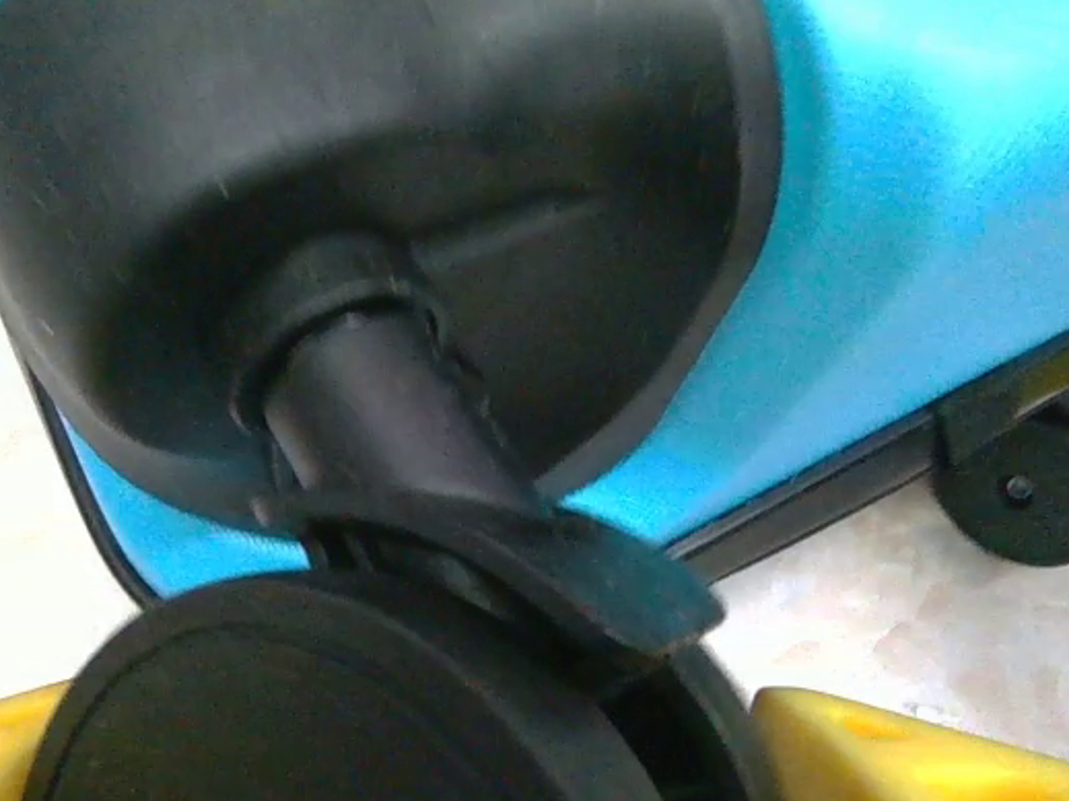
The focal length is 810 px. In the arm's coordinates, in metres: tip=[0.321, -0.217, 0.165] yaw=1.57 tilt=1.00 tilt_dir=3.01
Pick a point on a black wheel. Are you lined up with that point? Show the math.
Black wheel: pixel (1028, 495)
Where the gripper would land if lowered vertically: (442, 724)
Offset right in the picture: about 0.227 m
Offset up in the picture: about 0.102 m
Picture right, in the arm's axes = (cos(yaw), sin(yaw)) = (cos(1.57), sin(1.57)) = (0.001, 1.000)
Picture up, in the arm's axes = (-sin(yaw), cos(yaw)) = (-1.000, 0.001)
Move = offset right * picture right + offset up * picture up = 0.227 * (0.001, 1.000) + 0.102 * (-1.000, 0.001) = (-0.102, 0.227) m
Target = tip + move = (0.321, -0.217) + (-0.102, 0.227) = (0.219, 0.010) m
Distance to move = sqrt((-0.102)^2 + 0.227^2) = 0.249 m
Lined up (within 0.02 m)? 0.249 >= 0.02, so no
